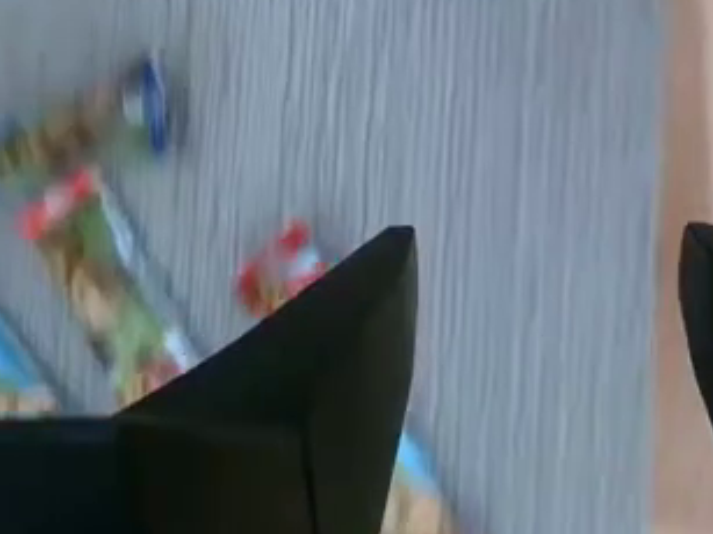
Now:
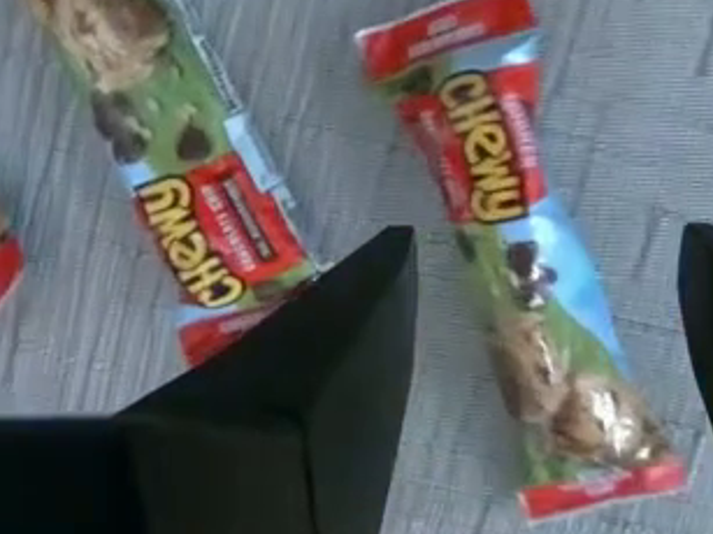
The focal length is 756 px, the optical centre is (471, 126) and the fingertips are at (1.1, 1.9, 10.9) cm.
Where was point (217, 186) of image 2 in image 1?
[156, 378]
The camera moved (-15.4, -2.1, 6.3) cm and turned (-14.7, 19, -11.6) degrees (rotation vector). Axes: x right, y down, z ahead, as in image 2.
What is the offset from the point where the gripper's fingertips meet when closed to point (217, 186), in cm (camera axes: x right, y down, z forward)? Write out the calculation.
In image 1: (156, 378)
Lens distortion: small
Without the rotation = (156, 378) rotated by (14.7, -19, 11.6) degrees = (-211, 100)
Parallax in x = -211 - 217 = -428 px
Pixels from centre = -211 - 471 = -682 px
Depth = (focal length · move right - pixels from centre · move ahead) / parallax = (756 · (-15.4) - (-682) · 6.3) / (-428) = (-11642.4 - (-4296.6)) / (-428) = -7345.8 / (-428) = 17.2 cm
Right of the camera = (x - centre x) · depth / focal length = (217 - 471) · 17.2 / 756 = -5.8 cm
Down from the camera = (y - centre y) · depth / focal length = (186 - 126) · 17.2 / 756 = 1.4 cm
Offset = (right, down, depth) - fingertips = (-5.8, 1.4, 17.2) - (1.1, 1.9, 10.9) = (-6.9, -0.5, 6.3) cm
Is that point where the fingertips would close? no
